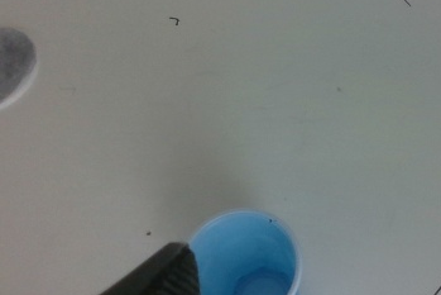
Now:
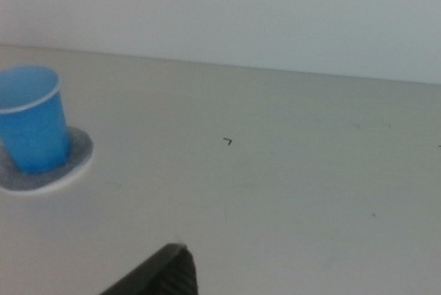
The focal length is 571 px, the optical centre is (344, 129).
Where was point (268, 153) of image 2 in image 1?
[220, 31]
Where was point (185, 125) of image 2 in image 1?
[126, 7]
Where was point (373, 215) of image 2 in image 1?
[336, 90]
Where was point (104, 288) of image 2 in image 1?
[85, 204]
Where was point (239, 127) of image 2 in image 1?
[184, 1]
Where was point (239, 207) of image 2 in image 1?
[200, 98]
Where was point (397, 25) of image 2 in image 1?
out of view
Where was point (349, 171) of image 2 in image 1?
[307, 41]
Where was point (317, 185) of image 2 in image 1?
[276, 63]
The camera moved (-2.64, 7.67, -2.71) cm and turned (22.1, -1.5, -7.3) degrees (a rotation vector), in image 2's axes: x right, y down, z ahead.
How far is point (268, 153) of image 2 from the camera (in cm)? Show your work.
Same point in image 1: (220, 31)
Lens distortion: small
Corrected for the turn = (220, 31) rotated by (-22.1, 1.5, 7.3) degrees = (234, 239)
Shift in y = 239 − 153 = 86 px
Pixels from centre = 239 − 129 = 110 px
Depth = (focal length × move down − pixels from centre × move ahead) ÷ shift = (571 × 7.67 − 110 × (-2.71)) ÷ 86 = (4379.57 − (-298.1)) ÷ 86 = 4677.67 ÷ 86 = 54.4 cm
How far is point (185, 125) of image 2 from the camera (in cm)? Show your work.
Same point in image 1: (126, 7)
Lens distortion: small
Corrected for the turn = (126, 7) rotated by (-22.1, 1.5, 7.3) degrees = (149, 204)
Shift in y = 204 − 125 = 79 px
Pixels from centre = 204 − 129 = 75 px
Depth = (focal length × move down − pixels from centre × move ahead) ÷ shift = (571 × 7.67 − 75 × (-2.71)) ÷ 79 = (4379.57 − (-203.25)) ÷ 79 = 4582.82 ÷ 79 = 58.0 cm
